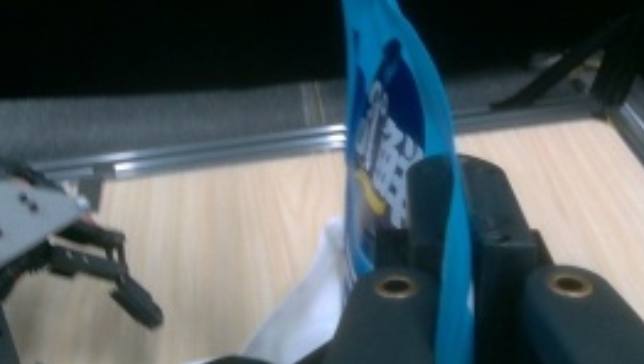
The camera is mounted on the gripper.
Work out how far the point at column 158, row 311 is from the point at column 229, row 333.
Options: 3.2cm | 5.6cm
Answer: 5.6cm
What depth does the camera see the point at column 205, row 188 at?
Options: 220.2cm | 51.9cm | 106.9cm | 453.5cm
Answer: 51.9cm
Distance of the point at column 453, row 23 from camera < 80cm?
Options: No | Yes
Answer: No
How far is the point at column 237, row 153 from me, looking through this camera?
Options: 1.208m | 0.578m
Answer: 0.578m
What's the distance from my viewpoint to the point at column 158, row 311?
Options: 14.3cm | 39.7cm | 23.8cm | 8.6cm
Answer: 39.7cm
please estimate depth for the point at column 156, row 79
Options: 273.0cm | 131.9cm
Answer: 131.9cm
